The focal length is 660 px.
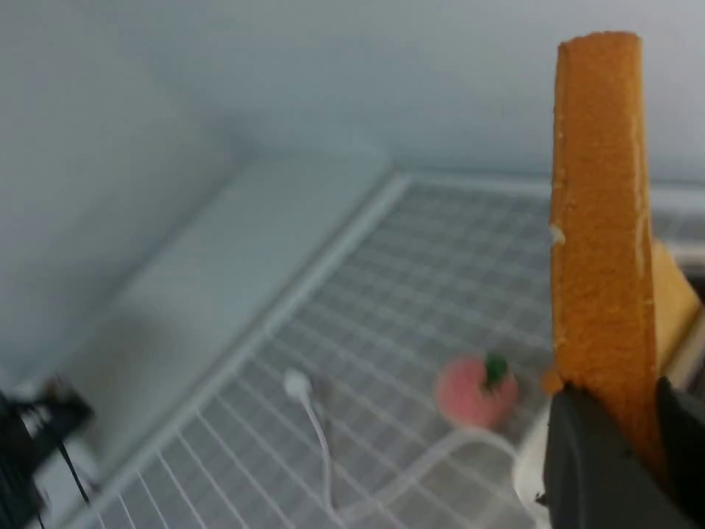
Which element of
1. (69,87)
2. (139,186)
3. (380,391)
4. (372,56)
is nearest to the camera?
(380,391)

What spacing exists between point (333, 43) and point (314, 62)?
8.8 cm

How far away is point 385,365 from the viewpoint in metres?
0.798

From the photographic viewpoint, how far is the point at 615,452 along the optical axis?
90mm

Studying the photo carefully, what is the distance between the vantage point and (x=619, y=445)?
0.092 metres

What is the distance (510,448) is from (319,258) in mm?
553

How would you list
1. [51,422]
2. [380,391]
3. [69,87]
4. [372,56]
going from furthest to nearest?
[69,87], [51,422], [372,56], [380,391]

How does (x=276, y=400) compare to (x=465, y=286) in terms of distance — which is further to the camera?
(x=276, y=400)

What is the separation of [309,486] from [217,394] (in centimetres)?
30.8

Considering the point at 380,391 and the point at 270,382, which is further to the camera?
the point at 270,382

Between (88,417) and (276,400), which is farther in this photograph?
(88,417)

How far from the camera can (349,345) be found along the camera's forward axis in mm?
870

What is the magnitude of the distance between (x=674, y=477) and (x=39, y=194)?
169.5cm

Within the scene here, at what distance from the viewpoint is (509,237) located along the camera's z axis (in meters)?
0.817

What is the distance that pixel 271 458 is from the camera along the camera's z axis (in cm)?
81.2

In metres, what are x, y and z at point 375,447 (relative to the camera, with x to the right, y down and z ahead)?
(0.025, 0.197, 0.717)

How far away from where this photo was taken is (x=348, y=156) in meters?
1.281

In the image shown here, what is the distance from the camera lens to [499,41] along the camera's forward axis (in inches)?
27.83

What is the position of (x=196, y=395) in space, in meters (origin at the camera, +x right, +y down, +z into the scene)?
(-0.244, 0.205, 1.040)

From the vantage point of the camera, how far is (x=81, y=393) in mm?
1345

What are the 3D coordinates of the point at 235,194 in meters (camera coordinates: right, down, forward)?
(-0.274, -0.164, 1.564)

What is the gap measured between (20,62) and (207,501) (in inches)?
45.93

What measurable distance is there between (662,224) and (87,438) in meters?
1.006
